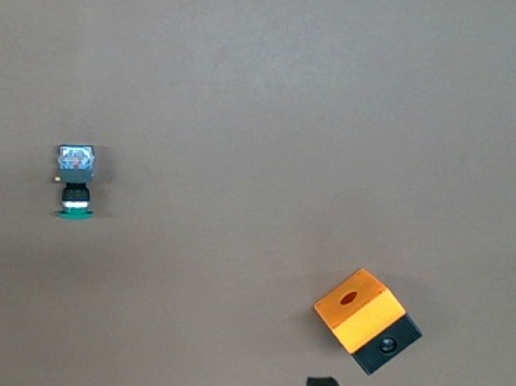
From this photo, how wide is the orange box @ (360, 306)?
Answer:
To fit around the orange box @ (360, 306), the fingers should spread 7.0 centimetres.
